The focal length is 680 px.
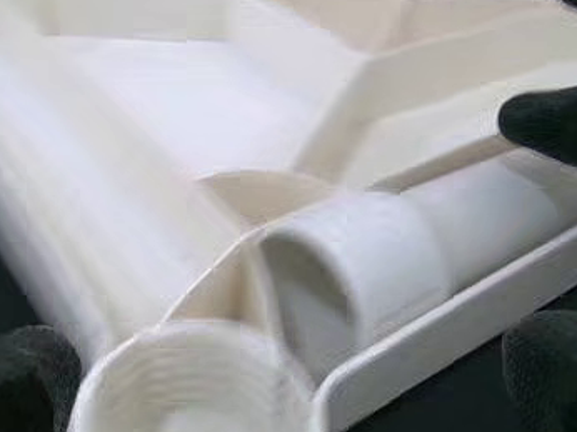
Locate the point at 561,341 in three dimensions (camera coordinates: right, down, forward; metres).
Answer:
(0.035, 0.016, 0.089)

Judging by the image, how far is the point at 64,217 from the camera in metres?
0.206

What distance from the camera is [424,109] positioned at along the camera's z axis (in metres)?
0.306

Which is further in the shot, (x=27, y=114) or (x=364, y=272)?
(x=27, y=114)

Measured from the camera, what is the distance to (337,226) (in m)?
0.178

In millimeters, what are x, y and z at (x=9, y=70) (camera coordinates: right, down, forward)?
(-113, -59, 275)

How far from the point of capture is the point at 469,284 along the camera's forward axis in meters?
0.191

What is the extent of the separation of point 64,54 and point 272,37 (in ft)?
0.319

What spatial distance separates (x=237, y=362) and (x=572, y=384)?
0.086 meters

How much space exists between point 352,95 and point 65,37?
0.150 meters

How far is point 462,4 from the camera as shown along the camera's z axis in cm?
37.3

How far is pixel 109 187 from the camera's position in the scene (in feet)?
0.721

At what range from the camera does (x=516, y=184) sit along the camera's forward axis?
21.2 centimetres

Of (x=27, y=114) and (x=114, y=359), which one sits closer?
(x=114, y=359)

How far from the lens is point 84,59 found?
1.046 ft

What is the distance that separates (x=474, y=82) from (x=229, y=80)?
0.371 ft

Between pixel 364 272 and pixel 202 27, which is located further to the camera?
pixel 202 27

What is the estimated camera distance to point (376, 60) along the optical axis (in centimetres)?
28.9

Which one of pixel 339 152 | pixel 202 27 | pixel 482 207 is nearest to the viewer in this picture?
pixel 482 207

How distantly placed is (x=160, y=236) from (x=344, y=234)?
5.8 centimetres

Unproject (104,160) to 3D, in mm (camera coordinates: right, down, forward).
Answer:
(-63, -19, 232)

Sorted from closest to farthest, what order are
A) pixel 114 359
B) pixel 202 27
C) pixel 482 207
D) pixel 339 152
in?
pixel 114 359
pixel 482 207
pixel 339 152
pixel 202 27

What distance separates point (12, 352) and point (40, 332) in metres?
0.010
